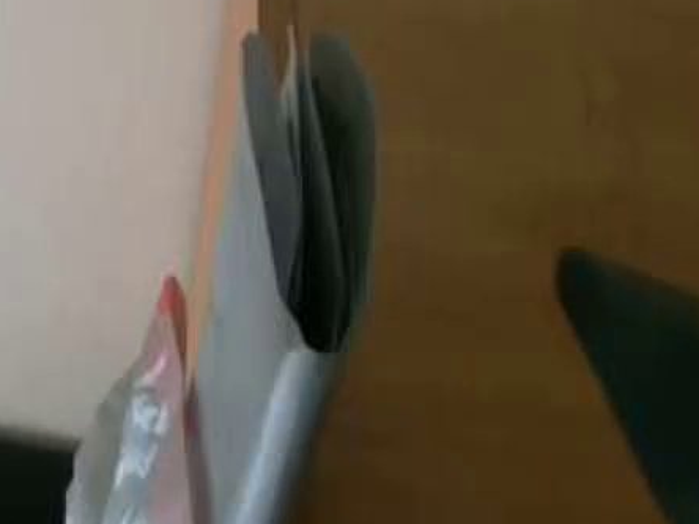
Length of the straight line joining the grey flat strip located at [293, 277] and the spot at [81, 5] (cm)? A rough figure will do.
~34 centimetres
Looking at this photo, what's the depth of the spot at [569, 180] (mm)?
The camera is 232 millimetres from the spot at [569, 180].
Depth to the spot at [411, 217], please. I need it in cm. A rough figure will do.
I'd say 21 centimetres.
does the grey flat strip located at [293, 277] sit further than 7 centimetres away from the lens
Yes
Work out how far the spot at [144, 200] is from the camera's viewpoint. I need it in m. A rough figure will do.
0.49 metres.
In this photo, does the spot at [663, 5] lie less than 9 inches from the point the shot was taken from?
No
